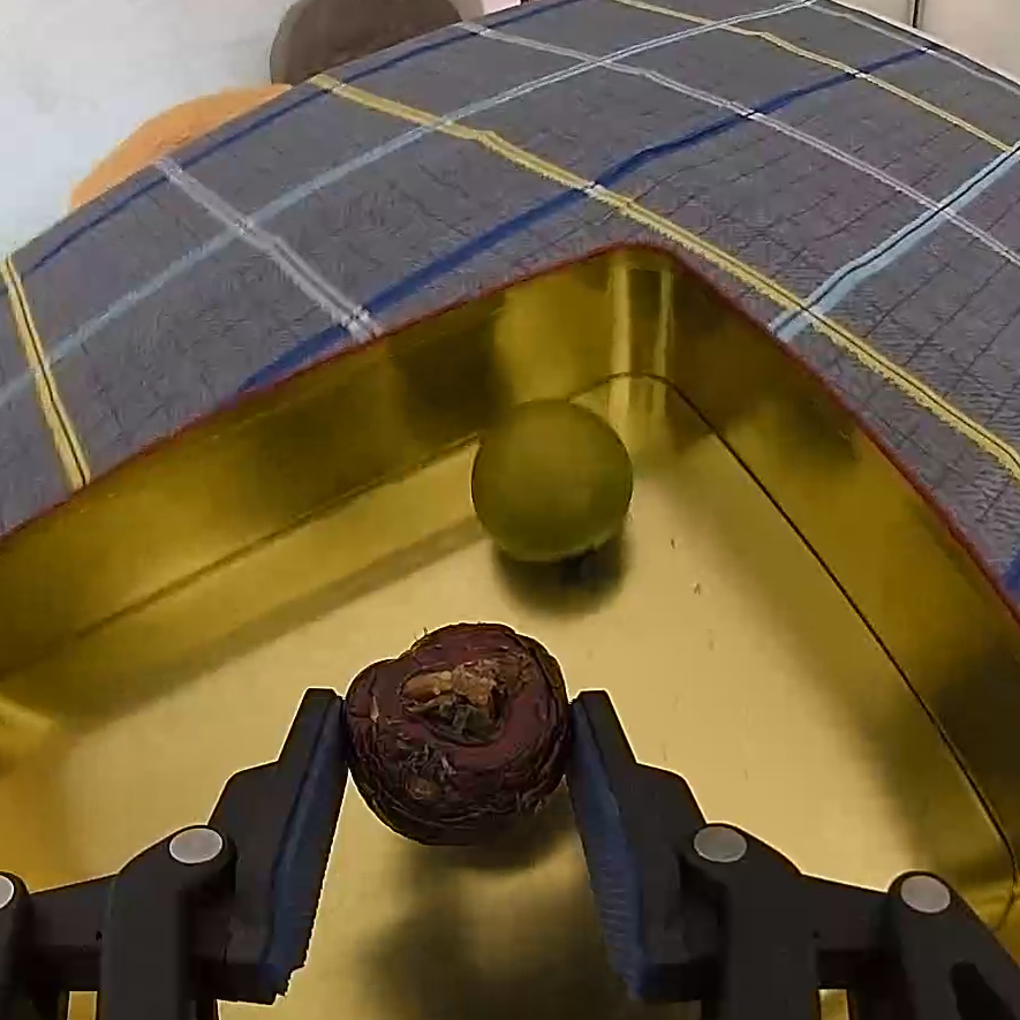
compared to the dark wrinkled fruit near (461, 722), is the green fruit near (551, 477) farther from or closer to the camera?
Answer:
farther
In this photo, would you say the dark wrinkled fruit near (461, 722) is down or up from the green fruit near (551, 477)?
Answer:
down
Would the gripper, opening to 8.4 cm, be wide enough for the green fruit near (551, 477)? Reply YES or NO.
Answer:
YES
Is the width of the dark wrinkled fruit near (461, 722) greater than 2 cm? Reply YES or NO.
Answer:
YES
